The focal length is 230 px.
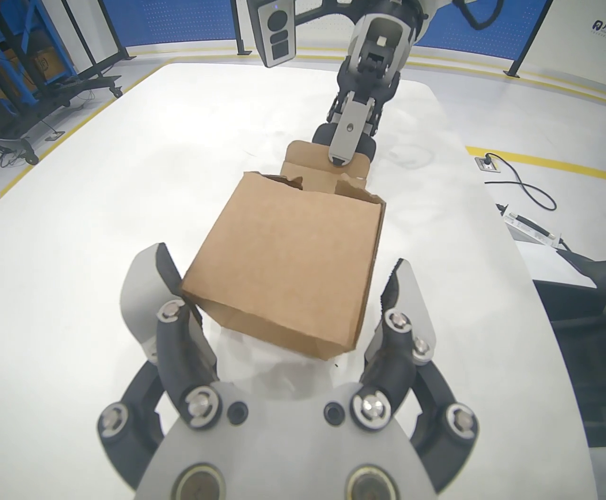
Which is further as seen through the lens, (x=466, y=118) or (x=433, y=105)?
(x=466, y=118)

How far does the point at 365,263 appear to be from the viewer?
106 mm

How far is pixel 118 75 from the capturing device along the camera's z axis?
86.53 inches

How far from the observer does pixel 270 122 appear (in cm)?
34.3

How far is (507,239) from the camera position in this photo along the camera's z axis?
22.2cm

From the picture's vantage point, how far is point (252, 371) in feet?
0.501

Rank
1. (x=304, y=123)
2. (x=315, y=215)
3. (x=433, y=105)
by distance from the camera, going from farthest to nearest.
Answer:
(x=433, y=105)
(x=304, y=123)
(x=315, y=215)

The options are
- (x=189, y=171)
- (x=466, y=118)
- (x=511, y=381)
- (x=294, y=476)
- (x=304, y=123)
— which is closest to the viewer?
(x=294, y=476)

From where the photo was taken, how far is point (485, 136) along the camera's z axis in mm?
1413

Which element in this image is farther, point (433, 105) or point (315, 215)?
point (433, 105)

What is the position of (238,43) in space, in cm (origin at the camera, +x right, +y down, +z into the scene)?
(-55.1, -228.2, 233.1)

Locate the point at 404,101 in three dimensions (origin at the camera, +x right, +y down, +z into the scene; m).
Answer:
(0.209, -0.278, 0.399)

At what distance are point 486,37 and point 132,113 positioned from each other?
3.303 meters

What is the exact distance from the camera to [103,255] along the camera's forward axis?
20.4 centimetres

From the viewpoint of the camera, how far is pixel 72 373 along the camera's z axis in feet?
0.482

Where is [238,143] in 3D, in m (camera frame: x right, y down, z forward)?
(-0.071, -0.152, 0.310)

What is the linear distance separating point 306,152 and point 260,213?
4.74 inches

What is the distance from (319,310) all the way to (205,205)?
19.6cm

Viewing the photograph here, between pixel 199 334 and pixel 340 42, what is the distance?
3173 mm

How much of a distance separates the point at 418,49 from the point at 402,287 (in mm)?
3261

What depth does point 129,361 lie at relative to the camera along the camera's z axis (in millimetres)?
154

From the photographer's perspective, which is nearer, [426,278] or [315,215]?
[315,215]

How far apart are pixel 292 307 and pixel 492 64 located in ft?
11.701
